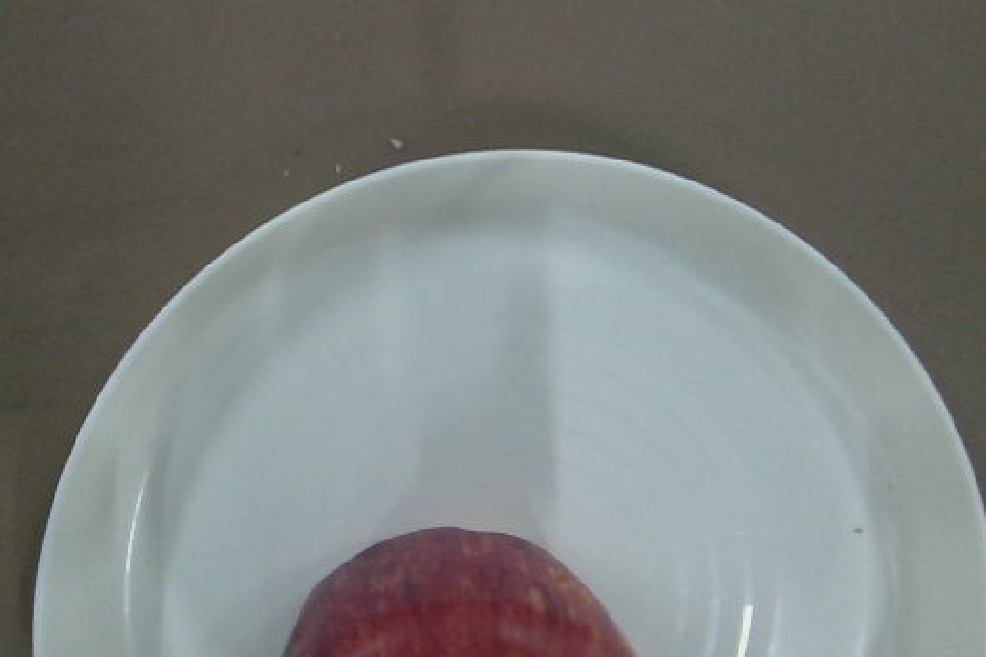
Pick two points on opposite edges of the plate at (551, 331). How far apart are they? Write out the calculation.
True span ≈ 16.7 cm
Edge pixels: (90, 411), (946, 411)
Span in pixels = 946 − 90 = 856 px
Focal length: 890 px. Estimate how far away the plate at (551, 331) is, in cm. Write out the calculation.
Distance from the camera = focal length × true span / span in pixels = 890 × 16.7 / 856 = 17.4 cm
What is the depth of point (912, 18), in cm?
19.2
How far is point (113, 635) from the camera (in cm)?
17.6
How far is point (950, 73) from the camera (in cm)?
19.2
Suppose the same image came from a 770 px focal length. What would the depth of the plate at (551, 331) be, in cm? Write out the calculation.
Distance from the camera = focal length × true span / span in pixels = 770 × 16.7 / 856 = 15.0 cm
